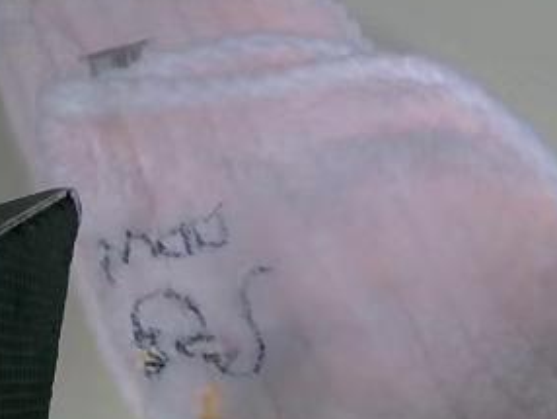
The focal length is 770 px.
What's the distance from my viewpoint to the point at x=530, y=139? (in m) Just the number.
0.225

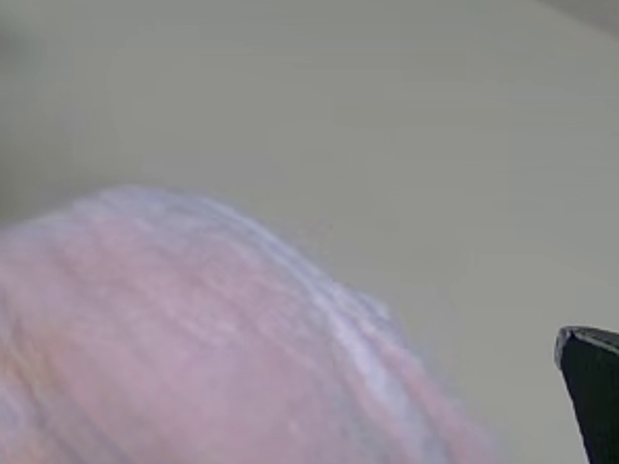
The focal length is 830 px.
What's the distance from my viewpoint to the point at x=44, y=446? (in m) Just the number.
0.217

